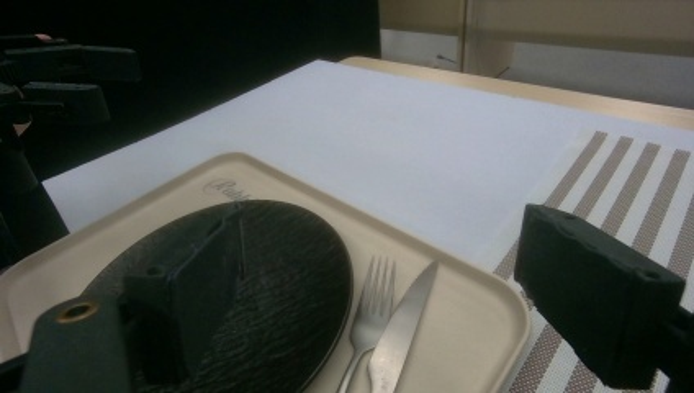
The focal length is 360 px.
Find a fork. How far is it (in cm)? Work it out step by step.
Pixel: (369, 308)
Edges: (354, 322), (383, 330)
Apparent size = sqrt((383 - 354)**2 + (330 - 322)**2) = 30 px
True size ~ 2.0 cm
Depth = focal length * true size / apparent size = 360 * 2.0 / 30 = 24.0 cm
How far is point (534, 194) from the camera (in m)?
0.328
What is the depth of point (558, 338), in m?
0.221
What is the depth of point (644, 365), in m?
0.068
